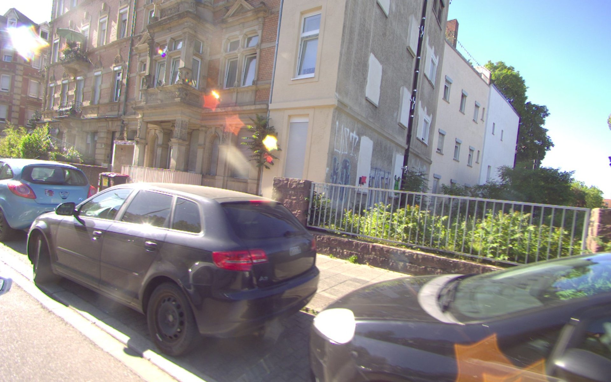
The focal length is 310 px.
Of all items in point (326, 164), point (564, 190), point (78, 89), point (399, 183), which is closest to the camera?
point (326, 164)

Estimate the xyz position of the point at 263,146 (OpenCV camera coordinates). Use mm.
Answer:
(-1636, -1924, 11954)

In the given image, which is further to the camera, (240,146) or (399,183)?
(399,183)

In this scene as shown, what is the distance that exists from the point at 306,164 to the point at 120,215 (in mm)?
8031

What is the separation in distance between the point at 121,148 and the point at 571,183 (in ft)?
95.3

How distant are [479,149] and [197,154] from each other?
24310mm

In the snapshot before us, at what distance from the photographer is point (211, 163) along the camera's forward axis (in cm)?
1458

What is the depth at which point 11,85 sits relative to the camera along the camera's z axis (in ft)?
124

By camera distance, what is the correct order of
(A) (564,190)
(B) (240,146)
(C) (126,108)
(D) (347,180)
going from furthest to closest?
(A) (564,190), (C) (126,108), (B) (240,146), (D) (347,180)

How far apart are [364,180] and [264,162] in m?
4.18

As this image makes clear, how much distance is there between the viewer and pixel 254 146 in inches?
459

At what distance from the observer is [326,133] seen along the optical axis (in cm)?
1055

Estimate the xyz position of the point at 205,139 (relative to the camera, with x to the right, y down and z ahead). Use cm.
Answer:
(-467, -265, 1447)

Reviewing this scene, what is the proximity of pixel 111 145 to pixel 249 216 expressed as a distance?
20932 mm

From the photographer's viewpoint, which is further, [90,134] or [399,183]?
[90,134]

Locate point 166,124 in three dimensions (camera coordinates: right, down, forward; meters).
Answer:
(-7.11, -3.67, 15.95)

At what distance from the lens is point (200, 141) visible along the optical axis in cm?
1454

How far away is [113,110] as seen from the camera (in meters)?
19.5

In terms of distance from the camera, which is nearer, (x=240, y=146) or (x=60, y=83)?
(x=240, y=146)

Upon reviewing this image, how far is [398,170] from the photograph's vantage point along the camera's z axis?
16034mm

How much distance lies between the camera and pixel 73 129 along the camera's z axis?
2289 cm

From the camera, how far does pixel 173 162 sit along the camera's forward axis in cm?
1363

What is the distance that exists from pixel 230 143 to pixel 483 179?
25.0 meters
